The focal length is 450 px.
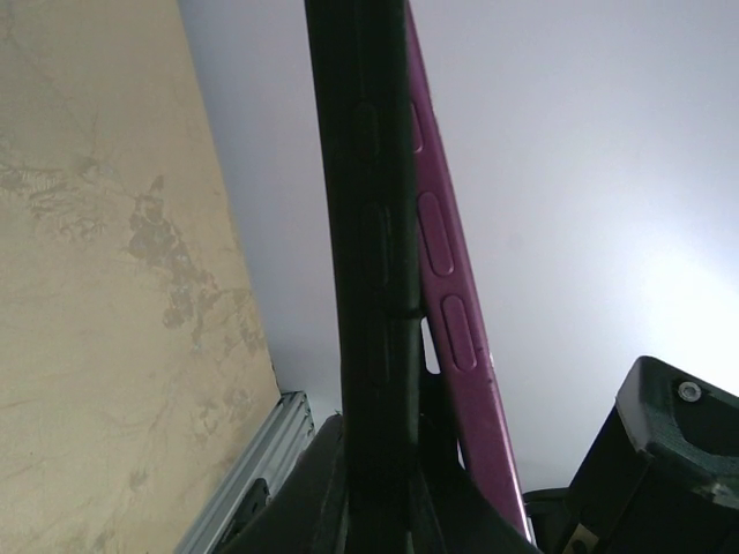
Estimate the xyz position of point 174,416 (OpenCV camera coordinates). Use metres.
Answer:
(-0.203, 0.142, 0.464)

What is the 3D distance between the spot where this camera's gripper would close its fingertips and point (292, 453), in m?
0.704

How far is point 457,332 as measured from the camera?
0.070 meters

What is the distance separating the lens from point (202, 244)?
0.574m

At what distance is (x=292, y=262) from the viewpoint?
2.468 ft

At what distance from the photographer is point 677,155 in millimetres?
645

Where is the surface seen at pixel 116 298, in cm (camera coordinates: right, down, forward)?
(-23.4, 1.8, 41.1)

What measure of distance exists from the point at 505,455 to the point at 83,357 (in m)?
0.391

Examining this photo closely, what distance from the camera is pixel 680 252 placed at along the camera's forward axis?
26.60 inches

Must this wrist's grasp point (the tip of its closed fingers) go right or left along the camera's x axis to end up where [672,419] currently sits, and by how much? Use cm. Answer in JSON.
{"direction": "right", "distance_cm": 8.9}

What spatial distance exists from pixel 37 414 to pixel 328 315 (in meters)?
0.484

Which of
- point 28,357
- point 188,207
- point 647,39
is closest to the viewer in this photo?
point 28,357

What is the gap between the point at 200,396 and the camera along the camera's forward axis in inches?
20.21

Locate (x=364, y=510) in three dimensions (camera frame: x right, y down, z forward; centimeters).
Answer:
(-0.1, 3.7, 7.1)

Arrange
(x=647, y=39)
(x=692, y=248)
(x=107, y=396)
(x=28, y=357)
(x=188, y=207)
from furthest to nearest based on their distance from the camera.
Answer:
(x=692, y=248) → (x=647, y=39) → (x=188, y=207) → (x=107, y=396) → (x=28, y=357)

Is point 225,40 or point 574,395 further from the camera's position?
point 574,395

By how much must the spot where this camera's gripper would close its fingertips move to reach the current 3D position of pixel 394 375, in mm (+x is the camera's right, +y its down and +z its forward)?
(2, -20, -30)

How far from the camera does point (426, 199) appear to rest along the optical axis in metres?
0.069

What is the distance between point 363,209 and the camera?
0.198 feet

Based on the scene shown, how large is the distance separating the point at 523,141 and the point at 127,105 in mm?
521

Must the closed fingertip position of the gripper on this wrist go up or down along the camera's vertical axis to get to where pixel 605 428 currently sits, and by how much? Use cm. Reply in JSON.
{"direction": "down", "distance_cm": 2.6}

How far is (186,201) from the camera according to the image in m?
0.554

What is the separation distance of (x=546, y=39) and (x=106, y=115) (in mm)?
570

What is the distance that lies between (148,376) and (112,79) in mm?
303

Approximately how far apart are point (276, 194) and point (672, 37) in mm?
609

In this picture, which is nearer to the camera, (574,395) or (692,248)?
(692,248)

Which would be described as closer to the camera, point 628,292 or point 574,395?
point 628,292
